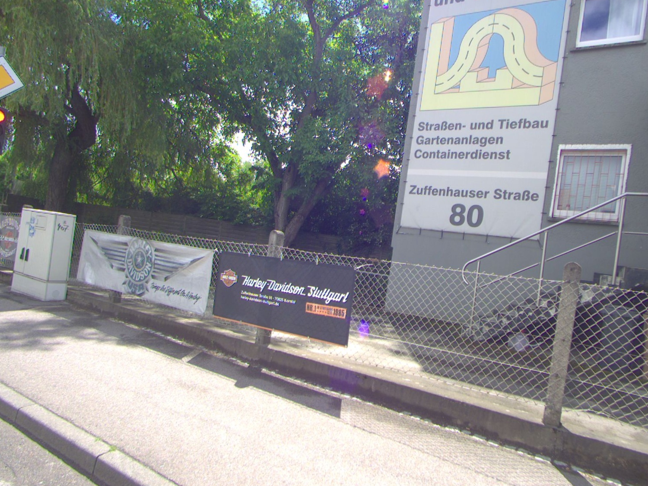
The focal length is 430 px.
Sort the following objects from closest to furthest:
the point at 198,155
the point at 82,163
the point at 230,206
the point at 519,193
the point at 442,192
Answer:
the point at 519,193 < the point at 442,192 < the point at 230,206 < the point at 82,163 < the point at 198,155

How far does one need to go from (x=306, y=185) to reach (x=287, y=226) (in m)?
1.69

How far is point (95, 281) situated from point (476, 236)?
7.05m

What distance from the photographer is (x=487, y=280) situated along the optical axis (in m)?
8.55

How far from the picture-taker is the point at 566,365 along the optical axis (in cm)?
598

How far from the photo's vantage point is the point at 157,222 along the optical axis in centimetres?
1994

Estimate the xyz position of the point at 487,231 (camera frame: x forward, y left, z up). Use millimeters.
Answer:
(8655, -3424, 229)

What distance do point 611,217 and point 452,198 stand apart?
3.01 metres

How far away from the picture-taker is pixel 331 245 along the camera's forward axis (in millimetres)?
17386

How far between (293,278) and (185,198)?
60.6 ft

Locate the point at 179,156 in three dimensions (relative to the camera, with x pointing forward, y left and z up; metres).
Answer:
(23.60, 7.67, 4.43)

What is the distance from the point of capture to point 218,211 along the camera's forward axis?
1902 cm

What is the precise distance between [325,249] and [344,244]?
842 millimetres

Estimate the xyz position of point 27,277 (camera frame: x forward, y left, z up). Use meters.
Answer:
(7.30, 4.78, -0.55)

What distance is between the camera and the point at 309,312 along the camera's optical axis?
14.9ft

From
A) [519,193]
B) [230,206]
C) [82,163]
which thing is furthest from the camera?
[82,163]

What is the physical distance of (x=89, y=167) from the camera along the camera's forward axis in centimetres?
2098

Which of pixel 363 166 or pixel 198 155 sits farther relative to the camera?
pixel 198 155

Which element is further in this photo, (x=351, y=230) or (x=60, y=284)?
(x=351, y=230)

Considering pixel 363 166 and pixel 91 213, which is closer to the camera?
pixel 363 166

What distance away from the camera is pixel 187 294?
18.7 feet

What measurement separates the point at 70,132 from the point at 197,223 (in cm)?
646

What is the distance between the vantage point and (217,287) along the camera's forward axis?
212 inches
